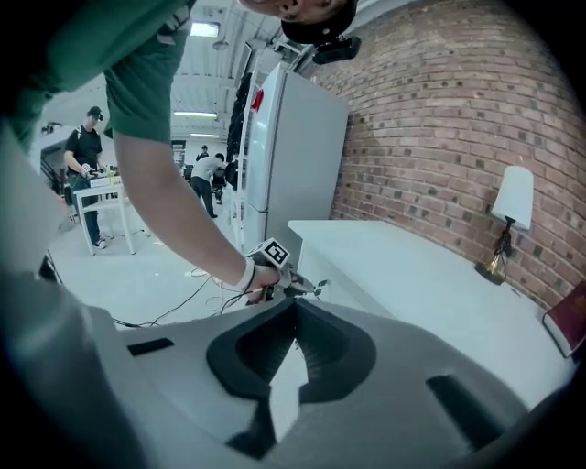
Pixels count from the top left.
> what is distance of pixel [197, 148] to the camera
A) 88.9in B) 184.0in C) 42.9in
B) 184.0in
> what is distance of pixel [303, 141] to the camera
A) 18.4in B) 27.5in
B) 27.5in
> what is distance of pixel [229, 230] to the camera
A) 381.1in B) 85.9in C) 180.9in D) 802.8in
B) 85.9in
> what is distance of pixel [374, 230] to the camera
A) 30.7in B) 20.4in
B) 20.4in
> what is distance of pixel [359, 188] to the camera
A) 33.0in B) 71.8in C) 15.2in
A) 33.0in
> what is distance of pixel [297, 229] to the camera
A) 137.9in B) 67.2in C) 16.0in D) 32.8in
C) 16.0in
